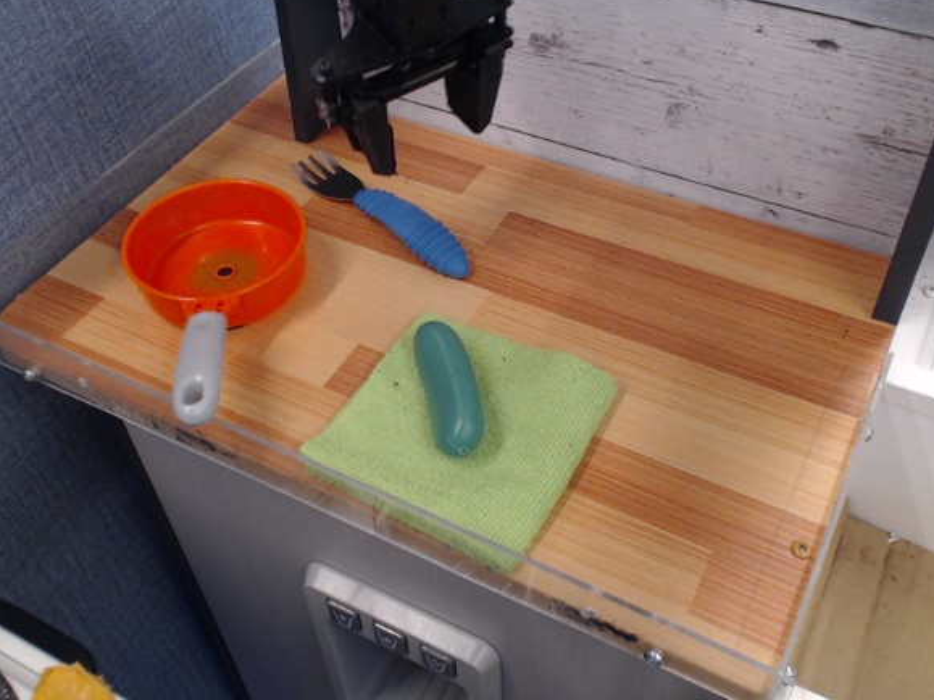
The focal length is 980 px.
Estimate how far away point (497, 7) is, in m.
0.447
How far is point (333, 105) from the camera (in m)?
0.434
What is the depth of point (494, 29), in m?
0.464
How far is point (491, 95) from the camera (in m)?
0.475
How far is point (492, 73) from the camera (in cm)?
46.4
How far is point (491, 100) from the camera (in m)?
0.478
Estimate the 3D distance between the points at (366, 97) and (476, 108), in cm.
6.7
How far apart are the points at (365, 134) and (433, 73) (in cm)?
4.4
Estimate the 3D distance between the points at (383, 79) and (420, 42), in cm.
2.8
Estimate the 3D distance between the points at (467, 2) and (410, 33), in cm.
4.4
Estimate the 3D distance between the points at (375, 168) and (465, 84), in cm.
6.2
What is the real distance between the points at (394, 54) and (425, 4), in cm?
2.7
